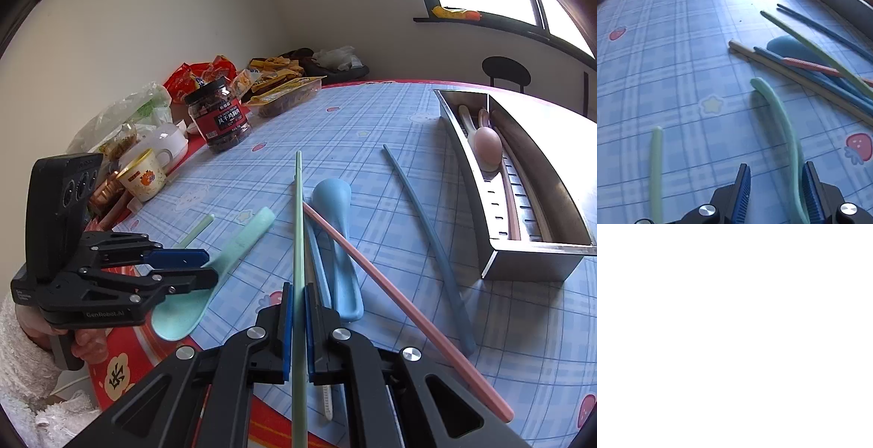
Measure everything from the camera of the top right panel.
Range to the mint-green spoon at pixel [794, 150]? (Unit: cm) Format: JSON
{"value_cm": 13.0}
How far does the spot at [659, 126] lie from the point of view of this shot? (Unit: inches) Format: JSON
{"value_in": 6.0}
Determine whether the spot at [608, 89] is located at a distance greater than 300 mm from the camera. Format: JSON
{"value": false}
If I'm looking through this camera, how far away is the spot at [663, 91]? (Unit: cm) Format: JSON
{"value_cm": 17.3}
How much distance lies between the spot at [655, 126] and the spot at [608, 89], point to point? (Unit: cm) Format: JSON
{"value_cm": 7.3}
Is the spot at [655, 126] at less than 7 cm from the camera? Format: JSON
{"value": false}
